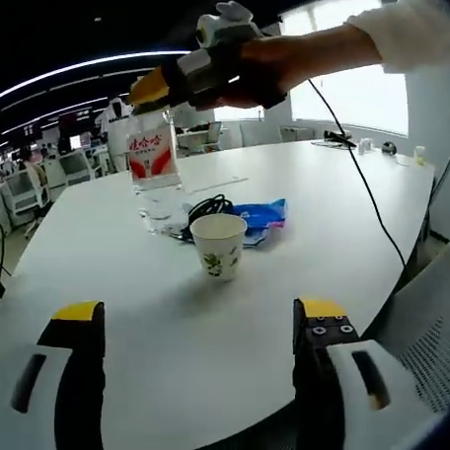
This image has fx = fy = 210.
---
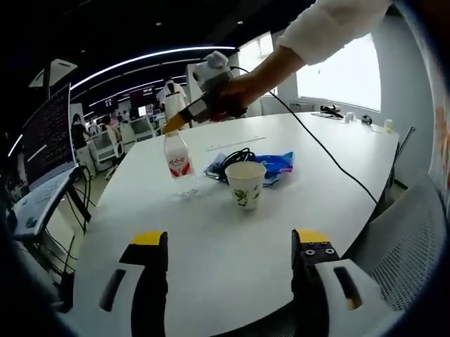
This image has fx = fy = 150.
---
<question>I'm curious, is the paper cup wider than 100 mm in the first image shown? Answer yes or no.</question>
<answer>no</answer>
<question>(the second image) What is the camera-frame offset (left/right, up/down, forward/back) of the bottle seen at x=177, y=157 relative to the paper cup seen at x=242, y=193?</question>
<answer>128 mm to the left / 66 mm up / 25 mm forward</answer>
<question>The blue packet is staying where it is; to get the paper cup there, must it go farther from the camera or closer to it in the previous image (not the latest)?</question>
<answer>farther</answer>
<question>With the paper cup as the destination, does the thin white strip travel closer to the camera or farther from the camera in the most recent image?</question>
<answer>closer</answer>
